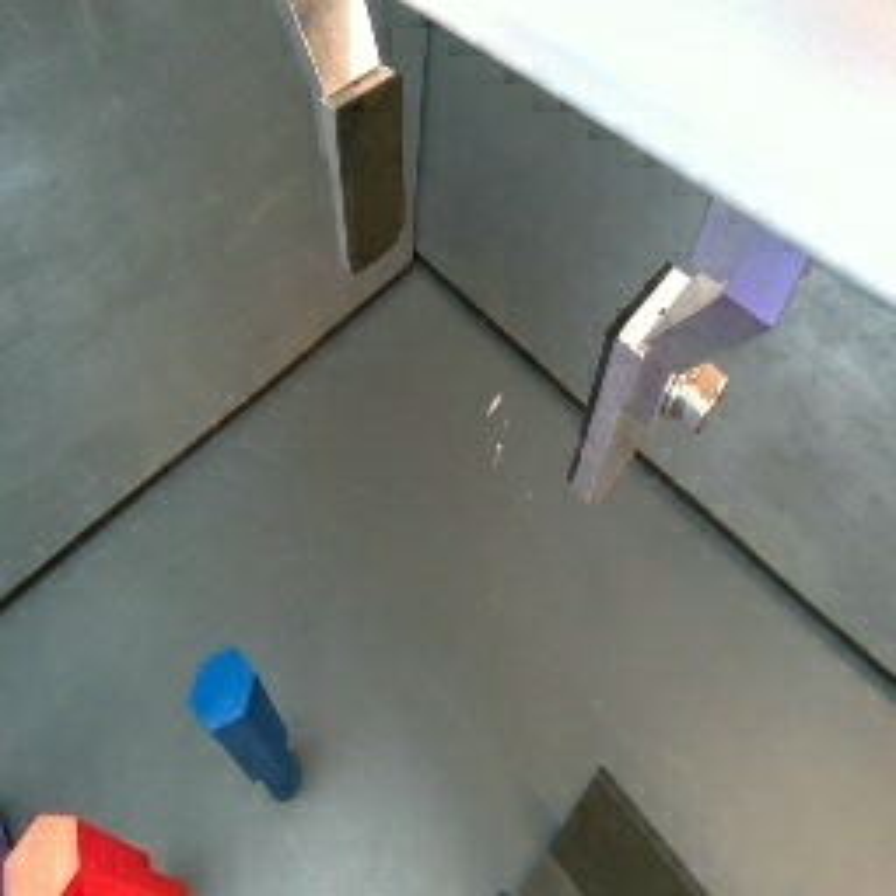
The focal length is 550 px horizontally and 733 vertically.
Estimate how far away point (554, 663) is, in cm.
29.4
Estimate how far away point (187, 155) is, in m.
0.34
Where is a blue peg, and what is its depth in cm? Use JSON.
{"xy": [229, 698], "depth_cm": 18.6}
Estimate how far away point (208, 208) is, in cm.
35.1
